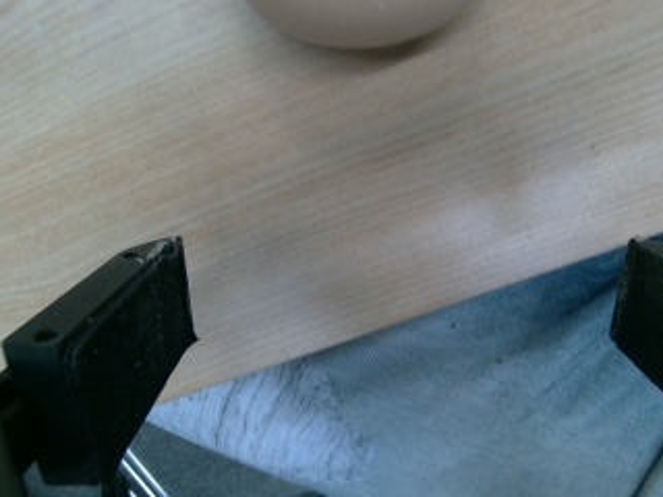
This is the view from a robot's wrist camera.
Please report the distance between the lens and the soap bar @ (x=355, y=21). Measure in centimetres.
That's 9.2 centimetres.

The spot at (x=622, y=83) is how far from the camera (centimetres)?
It's roughly 10.1 centimetres from the lens.

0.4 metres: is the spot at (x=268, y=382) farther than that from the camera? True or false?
False.

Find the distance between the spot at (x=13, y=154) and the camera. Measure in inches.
It's 4.4 inches away.

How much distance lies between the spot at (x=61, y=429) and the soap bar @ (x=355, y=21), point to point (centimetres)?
Close to 8.8 centimetres.

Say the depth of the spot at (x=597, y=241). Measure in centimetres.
Roughly 11.7 centimetres.

